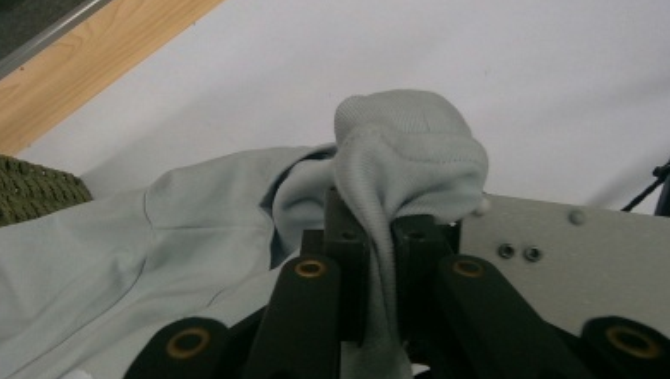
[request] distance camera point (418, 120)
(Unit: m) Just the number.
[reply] 0.104
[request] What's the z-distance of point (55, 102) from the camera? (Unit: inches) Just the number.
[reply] 15.0
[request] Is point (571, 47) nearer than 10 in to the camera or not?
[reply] nope
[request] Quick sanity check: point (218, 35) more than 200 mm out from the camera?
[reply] yep
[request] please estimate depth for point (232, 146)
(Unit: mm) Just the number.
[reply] 347
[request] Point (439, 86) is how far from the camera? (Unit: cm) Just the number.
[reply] 34.7
